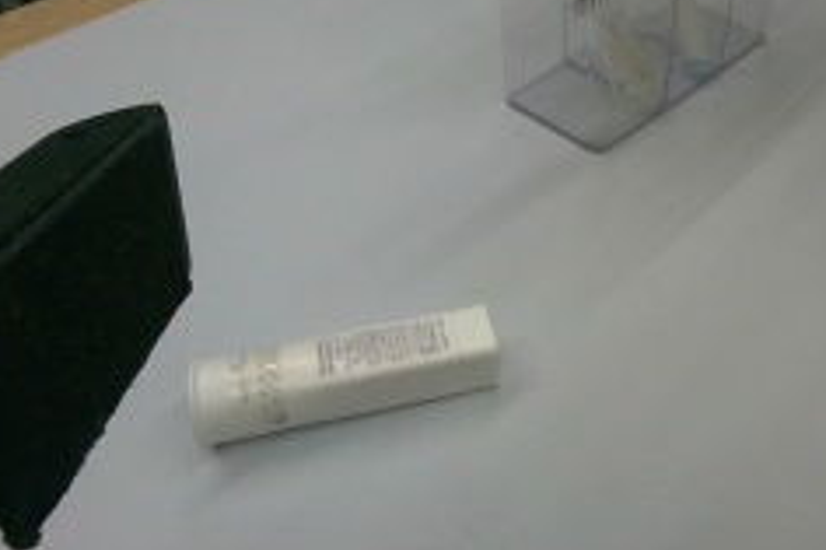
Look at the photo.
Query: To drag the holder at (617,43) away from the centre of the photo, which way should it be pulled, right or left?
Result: right
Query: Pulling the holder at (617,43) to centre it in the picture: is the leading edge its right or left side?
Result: left
